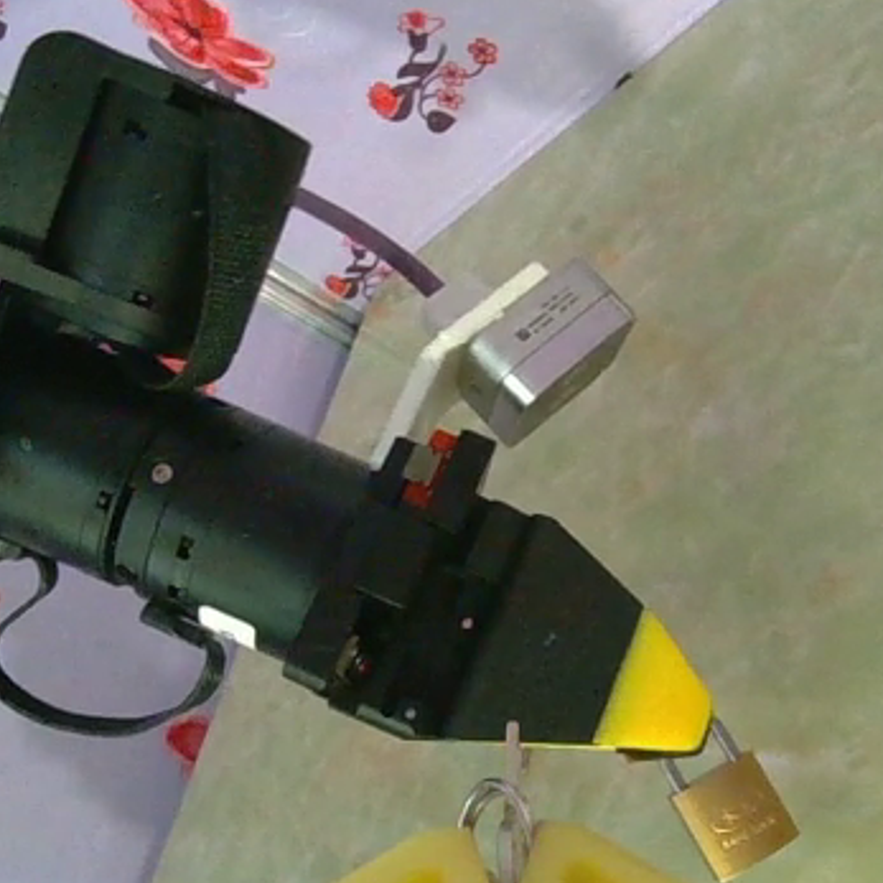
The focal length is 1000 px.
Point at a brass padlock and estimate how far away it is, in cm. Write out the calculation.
Position in the image: (736, 815)
Opposite edges: (686, 822), (764, 775)
Apparent size = √((764 - 686)² + (822 - 775)²) = 91 px
Real size ≈ 2.4 cm
Distance = focal length × real size / apparent size = 1000 × 2.4 / 91 = 26.4 cm
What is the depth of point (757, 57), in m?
0.503
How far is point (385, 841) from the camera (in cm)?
45.7
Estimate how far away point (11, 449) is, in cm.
23.4
